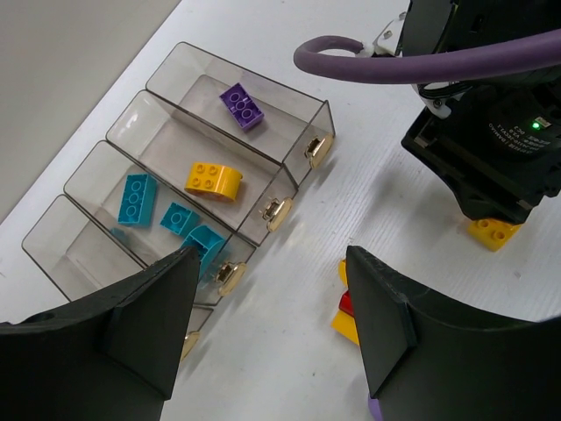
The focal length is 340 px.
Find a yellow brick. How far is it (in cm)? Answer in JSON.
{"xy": [213, 180], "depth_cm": 37.2}
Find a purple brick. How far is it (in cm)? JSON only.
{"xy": [243, 105], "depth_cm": 42.5}
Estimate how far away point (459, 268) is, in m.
0.318
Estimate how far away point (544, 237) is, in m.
0.308
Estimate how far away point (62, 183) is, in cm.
48.7
